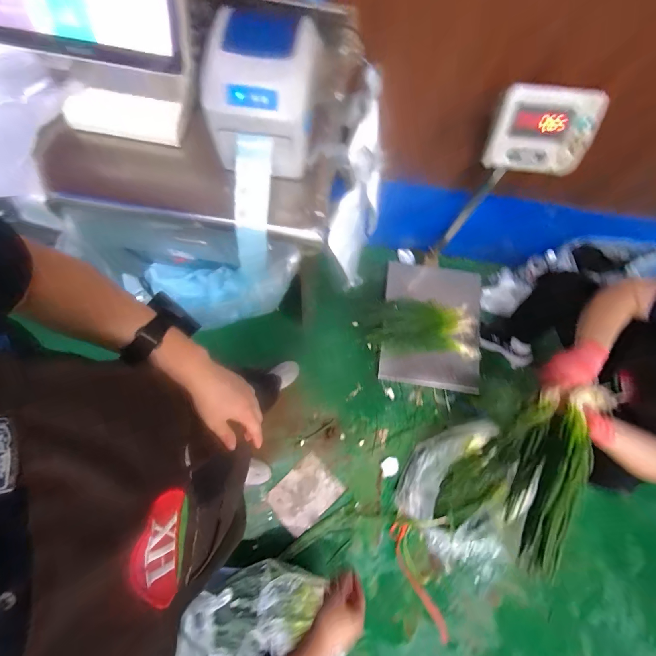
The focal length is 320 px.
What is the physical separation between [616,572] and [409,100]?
182.2 cm

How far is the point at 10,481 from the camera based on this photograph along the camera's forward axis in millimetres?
168

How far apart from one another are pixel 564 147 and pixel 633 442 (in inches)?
28.25

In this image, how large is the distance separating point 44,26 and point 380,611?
5.619 ft

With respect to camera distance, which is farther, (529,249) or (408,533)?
(529,249)

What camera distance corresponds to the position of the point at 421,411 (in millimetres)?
1277

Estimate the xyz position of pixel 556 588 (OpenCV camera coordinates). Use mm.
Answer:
(837, 950, 1161)

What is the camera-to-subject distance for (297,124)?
0.553m

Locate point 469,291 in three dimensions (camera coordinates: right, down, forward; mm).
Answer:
(544, -142, 1223)

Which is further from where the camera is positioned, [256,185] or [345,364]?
[345,364]

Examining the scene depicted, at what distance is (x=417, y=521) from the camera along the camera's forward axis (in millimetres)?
1147

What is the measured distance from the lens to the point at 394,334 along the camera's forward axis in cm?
119.2

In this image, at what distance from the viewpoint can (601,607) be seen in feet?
3.863

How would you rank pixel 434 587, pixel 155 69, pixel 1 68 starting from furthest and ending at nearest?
pixel 434 587 > pixel 1 68 > pixel 155 69

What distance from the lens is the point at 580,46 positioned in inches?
26.64

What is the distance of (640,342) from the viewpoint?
792 millimetres

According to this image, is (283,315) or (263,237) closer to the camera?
(263,237)

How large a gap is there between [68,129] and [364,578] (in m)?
1.529

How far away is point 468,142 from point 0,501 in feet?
3.520

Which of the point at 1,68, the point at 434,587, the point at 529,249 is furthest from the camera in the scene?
the point at 529,249

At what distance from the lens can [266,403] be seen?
1.216 meters

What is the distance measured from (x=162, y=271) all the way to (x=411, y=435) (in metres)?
1.052

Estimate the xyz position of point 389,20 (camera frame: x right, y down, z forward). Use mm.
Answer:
(113, -559, 577)
